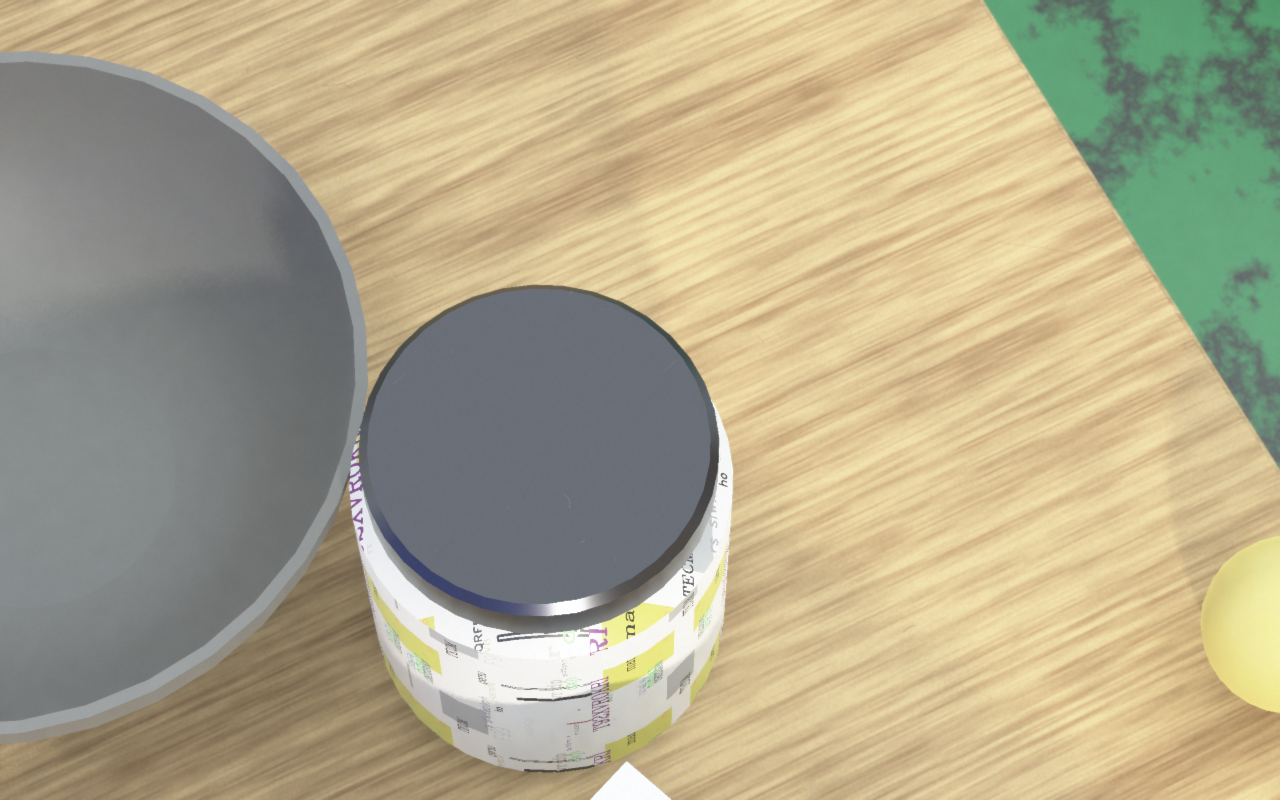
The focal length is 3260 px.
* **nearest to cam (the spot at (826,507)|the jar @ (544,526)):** The jar @ (544,526).
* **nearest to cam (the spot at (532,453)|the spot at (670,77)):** The spot at (532,453).
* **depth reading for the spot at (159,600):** 80.6 cm.
